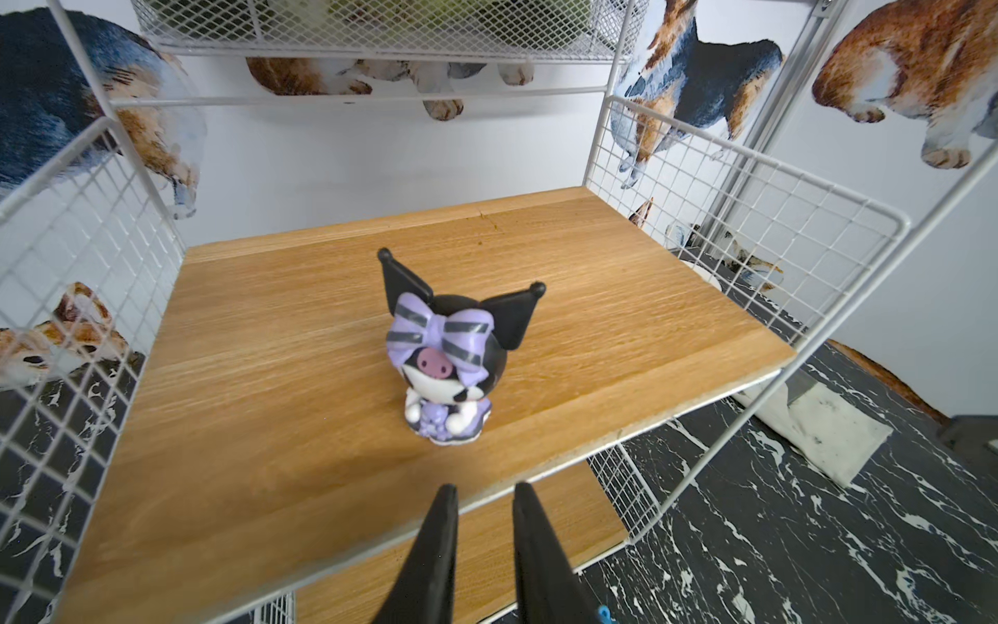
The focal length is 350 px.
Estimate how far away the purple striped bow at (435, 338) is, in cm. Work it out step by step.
Physical span ≈ 3.1 cm
Edge pixels: (390, 328), (484, 350)
Span in pixels = √((484 - 390)² + (350 - 328)²) = 97 px
Depth = focal length · physical span / span in pixels = 350 · 3.1 / 97 = 11.2 cm
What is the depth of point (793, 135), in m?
0.601
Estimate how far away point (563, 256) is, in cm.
22.6
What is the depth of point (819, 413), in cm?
45.8
